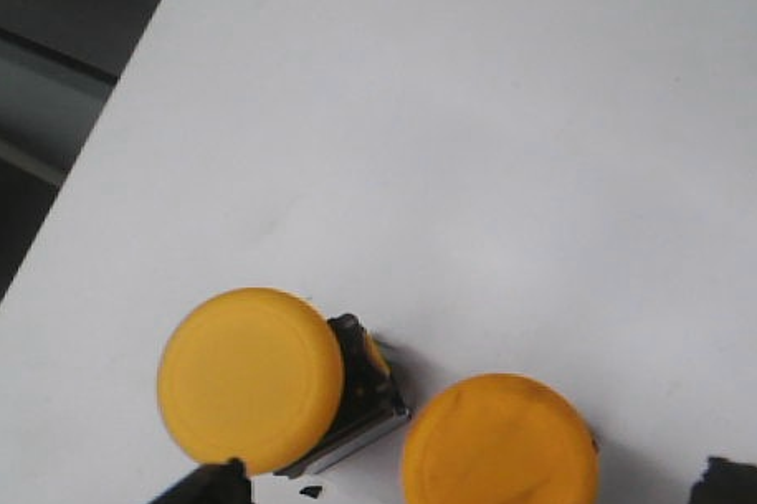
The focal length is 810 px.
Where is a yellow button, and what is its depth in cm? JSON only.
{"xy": [252, 362], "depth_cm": 16.3}
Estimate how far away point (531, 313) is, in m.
0.236
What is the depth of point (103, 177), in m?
0.258
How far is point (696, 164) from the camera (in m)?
0.238
